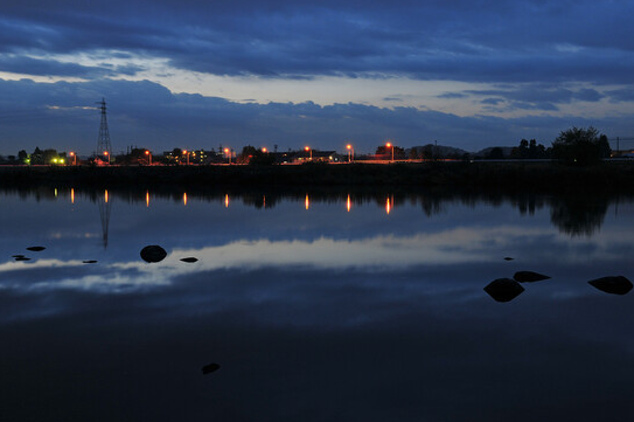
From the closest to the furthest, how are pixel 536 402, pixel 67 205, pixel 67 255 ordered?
pixel 536 402 < pixel 67 255 < pixel 67 205

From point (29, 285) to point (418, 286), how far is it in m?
15.1

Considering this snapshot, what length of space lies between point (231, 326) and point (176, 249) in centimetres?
1556

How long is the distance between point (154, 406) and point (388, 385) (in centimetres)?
484

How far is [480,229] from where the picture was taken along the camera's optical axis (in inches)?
1489

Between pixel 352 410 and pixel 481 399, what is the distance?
273cm

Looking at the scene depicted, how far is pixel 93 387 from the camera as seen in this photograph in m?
11.1

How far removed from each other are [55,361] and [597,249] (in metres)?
27.6

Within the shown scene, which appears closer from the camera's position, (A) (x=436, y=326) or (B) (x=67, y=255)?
(A) (x=436, y=326)

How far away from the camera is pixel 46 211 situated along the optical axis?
53.2 m

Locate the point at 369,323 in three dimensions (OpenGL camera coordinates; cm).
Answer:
(157, -335, -1571)

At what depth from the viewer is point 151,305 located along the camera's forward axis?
57.1 feet

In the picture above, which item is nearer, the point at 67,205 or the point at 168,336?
the point at 168,336

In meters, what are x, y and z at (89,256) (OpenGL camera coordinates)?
(-11.92, -2.39, -27.39)

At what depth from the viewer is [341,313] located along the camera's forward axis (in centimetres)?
1671

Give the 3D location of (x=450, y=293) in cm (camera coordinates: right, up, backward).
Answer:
(489, -305, -1937)

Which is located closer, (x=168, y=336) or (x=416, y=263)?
(x=168, y=336)

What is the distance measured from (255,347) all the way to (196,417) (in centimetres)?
369

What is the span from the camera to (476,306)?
17.5 metres

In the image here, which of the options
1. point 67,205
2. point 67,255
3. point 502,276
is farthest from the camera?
point 67,205

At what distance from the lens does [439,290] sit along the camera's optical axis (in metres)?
19.9

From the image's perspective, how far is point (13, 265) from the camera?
24.4 meters

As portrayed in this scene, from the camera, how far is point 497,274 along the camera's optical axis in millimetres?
23067
